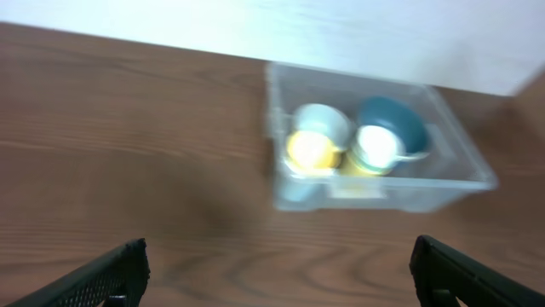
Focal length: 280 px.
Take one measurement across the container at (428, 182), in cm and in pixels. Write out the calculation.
True size ≈ 27.4 cm
Edge pixels: (380, 208), (382, 79)
Size in the image = √((382 - 380)² + (208 - 79)²) = 129 px
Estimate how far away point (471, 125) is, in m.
0.807
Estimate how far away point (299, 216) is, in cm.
50.0
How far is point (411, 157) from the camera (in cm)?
52.8
